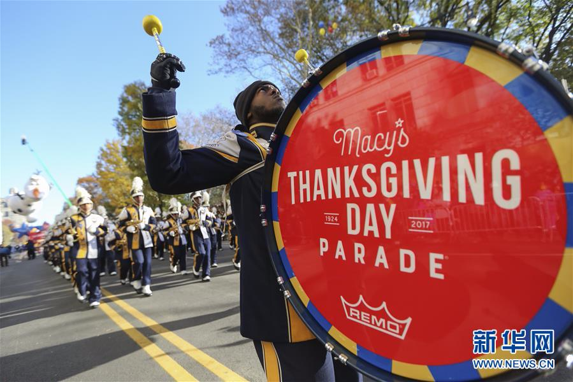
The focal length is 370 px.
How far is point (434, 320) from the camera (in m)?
1.190
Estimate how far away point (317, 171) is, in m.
1.414
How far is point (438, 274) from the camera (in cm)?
117.8
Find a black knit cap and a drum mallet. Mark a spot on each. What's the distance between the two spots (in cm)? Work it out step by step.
Black knit cap: at (247, 99), depth ≈ 175.3 cm
Drum mallet: at (155, 32), depth ≈ 161.6 cm
Difference across the image ≈ 46.7 cm
Depth difference = 175.3 − 161.6 = 13.7 cm
Straight-line distance = √(difference across the image² + depth difference²) = √(46.7² + 13.7²) = 48.7 cm
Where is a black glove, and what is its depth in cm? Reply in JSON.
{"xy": [166, 71], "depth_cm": 152.8}
